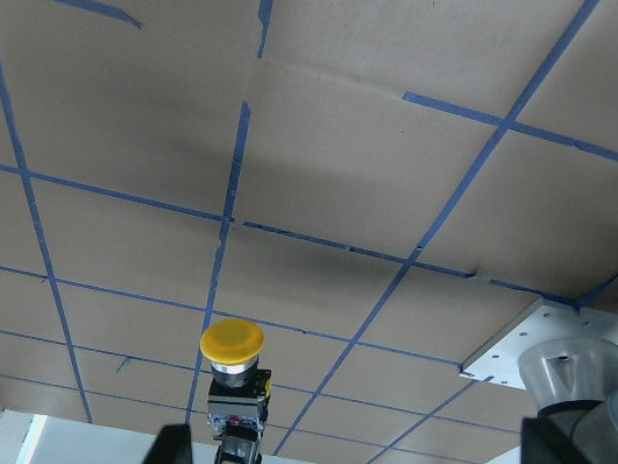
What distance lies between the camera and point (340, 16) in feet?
1.455

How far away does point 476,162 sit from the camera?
0.553m

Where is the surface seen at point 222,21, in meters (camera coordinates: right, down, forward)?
(-0.072, -0.177, 0.458)

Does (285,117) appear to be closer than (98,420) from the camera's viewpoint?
Yes

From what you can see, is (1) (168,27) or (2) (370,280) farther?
(2) (370,280)

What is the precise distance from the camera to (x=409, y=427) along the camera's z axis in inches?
45.91

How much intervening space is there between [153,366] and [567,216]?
2.597 feet

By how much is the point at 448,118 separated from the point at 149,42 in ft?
0.923

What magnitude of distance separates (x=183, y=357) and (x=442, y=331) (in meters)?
0.477

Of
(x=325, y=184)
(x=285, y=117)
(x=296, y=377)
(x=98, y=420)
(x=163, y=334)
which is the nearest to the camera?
(x=285, y=117)

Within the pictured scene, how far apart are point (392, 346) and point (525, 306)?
0.228 metres

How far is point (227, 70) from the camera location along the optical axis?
49.6 cm

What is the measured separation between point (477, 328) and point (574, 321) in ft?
0.436

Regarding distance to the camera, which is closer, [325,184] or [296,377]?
[325,184]

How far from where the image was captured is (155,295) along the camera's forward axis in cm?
83.1

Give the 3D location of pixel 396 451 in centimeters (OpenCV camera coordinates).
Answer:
(21.2, 53.2, 130.5)

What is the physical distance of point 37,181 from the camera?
2.120 feet

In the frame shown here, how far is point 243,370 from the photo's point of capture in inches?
19.01

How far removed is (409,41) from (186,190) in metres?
0.308

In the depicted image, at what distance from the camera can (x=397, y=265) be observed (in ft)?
2.316

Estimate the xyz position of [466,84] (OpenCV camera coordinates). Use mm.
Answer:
(139, -131, 481)

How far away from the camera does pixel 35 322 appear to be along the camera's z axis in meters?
0.946

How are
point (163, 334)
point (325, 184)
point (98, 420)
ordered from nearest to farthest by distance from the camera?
point (325, 184)
point (163, 334)
point (98, 420)
